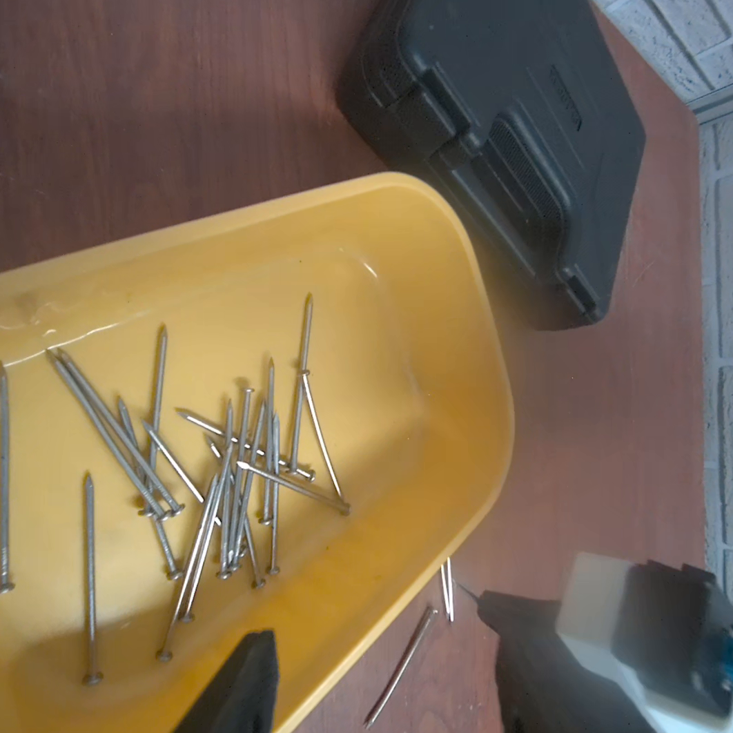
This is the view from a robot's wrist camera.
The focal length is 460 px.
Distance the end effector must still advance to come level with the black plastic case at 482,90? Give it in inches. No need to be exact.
Around 9 in

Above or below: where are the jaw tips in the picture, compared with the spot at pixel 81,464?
Below

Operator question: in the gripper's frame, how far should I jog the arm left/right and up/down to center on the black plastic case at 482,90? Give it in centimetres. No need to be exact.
5 cm to the right, then 11 cm up

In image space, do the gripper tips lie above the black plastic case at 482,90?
No

